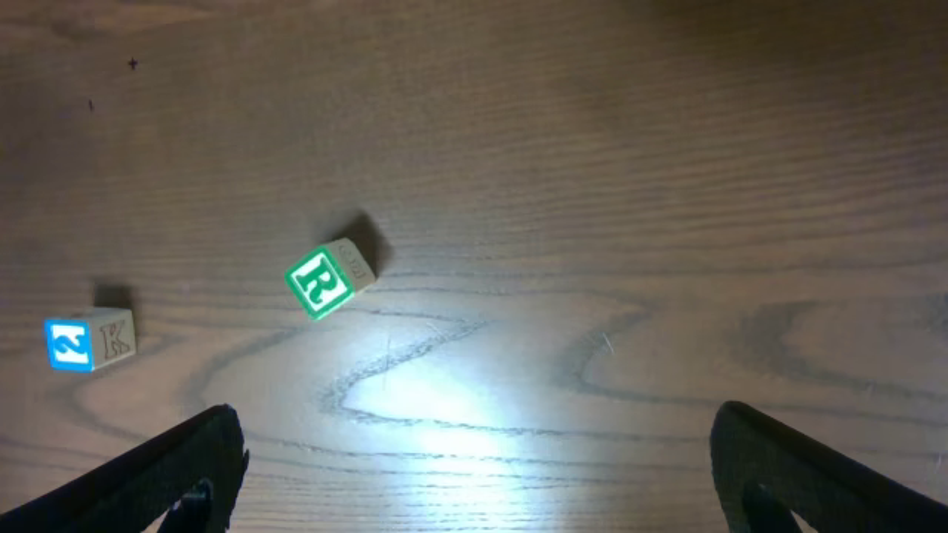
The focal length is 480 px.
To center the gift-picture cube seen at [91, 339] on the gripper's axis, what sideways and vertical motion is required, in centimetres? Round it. Aligning the claw with the gift-picture cube seen at [91, 339] in the gripper's frame takes 22 centimetres left and 8 centimetres down.
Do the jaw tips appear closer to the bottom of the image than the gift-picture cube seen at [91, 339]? Yes.
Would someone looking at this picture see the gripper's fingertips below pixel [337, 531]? No.
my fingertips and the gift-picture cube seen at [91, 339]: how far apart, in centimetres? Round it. About 28 centimetres from the gift-picture cube seen at [91, 339].
